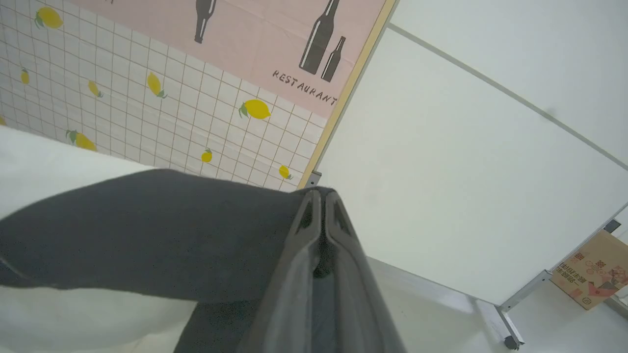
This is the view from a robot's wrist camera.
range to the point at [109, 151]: 744 millimetres
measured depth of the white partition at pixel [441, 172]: 859 millimetres
